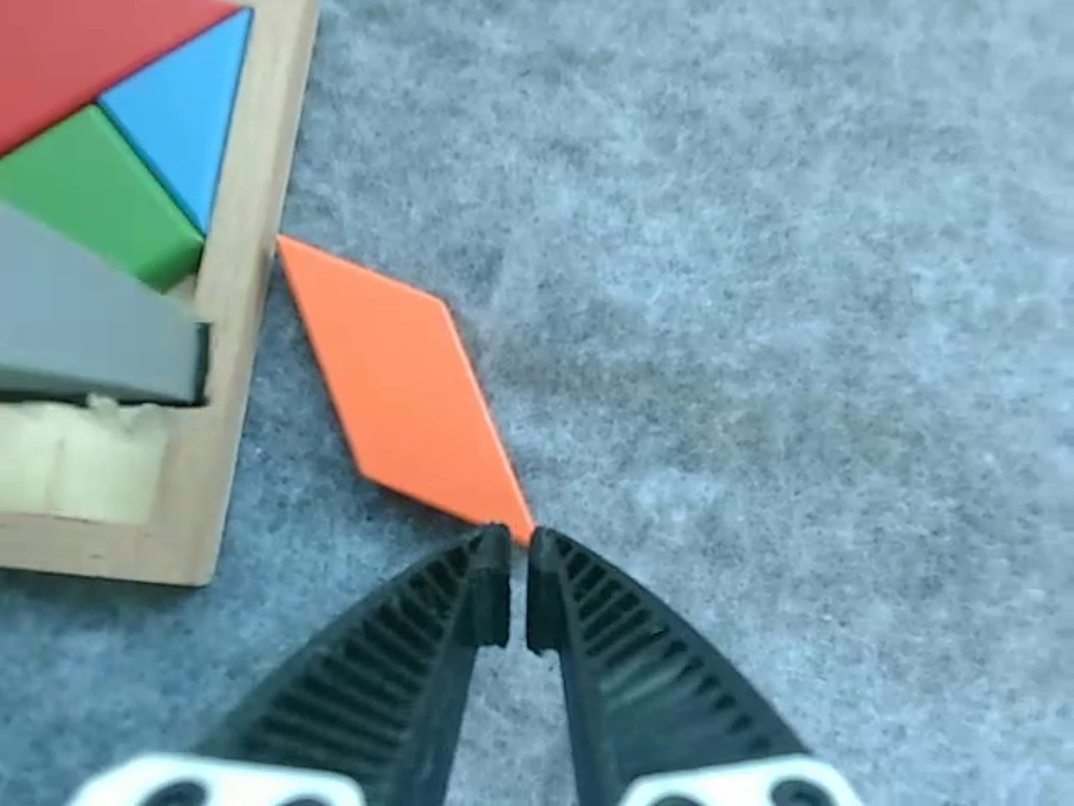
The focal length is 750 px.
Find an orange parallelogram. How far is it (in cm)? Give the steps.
Pixel: (405, 378)
Opposite edges: (338, 415), (471, 362)
Size in pixels = √((471 - 338)² + (415 - 362)²) = 143 px
Real size ≈ 2.5 cm
Distance = focal length × real size / size in pixels = 750 × 2.5 / 143 = 13.1 cm
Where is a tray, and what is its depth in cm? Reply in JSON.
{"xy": [254, 286], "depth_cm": 14.2}
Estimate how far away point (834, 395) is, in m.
0.153
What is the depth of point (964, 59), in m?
0.173
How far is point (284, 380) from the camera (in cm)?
14.4
